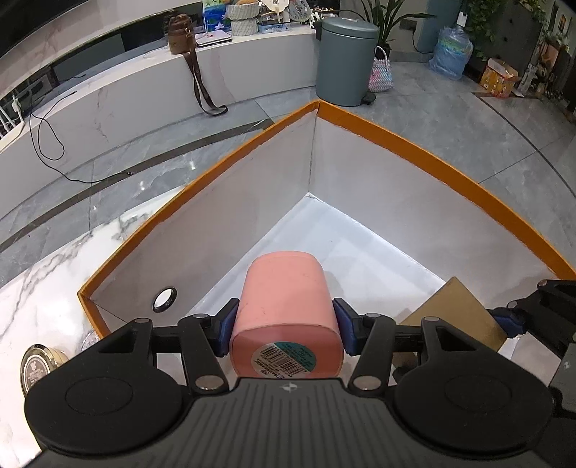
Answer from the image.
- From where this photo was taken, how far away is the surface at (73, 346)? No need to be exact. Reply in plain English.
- The distance between the camera and the surface at (73, 346) comes out to 19 centimeters.
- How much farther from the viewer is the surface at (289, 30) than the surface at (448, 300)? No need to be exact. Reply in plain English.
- Relative to the camera, the surface at (289, 30) is deeper than the surface at (448, 300) by 80 centimeters.
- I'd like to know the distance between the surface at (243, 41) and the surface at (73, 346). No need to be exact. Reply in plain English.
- In the real scene, the surface at (243, 41) and the surface at (73, 346) are separated by 112 centimeters, point to point.
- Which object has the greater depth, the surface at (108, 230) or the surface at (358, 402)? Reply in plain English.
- In this photo, of the surface at (108, 230) and the surface at (358, 402), the more distant one is the surface at (108, 230).
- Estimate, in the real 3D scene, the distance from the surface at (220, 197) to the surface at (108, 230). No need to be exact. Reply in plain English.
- The surface at (220, 197) and the surface at (108, 230) sit about 19 centimeters from each other.
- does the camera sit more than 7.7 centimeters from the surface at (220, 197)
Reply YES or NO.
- YES
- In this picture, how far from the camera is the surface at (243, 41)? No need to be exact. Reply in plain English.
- The scene depth at the surface at (243, 41) is 85 centimeters.
